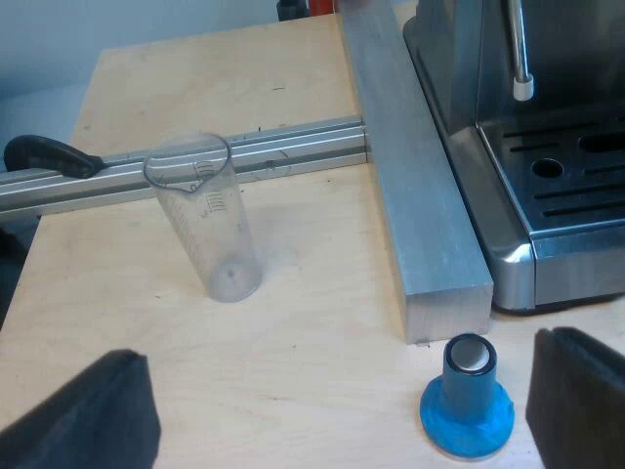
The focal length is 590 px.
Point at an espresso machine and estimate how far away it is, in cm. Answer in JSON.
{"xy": [557, 196], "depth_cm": 36.5}
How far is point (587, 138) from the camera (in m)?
0.400
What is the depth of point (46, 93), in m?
1.287
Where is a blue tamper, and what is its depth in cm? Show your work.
Position in the image: (468, 403)
Edge pixels: (420, 413), (502, 386)
Apparent span = √((502 - 420)² + (413 - 386)²) = 86 px
True span ≈ 4.7 cm
Depth = focal length · true span / apparent span = 590 · 4.7 / 86 = 32.2 cm
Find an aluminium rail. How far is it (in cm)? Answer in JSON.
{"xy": [293, 150], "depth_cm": 48.9}
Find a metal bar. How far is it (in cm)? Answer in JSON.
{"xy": [419, 196], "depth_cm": 38.3}
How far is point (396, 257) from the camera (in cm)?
35.2
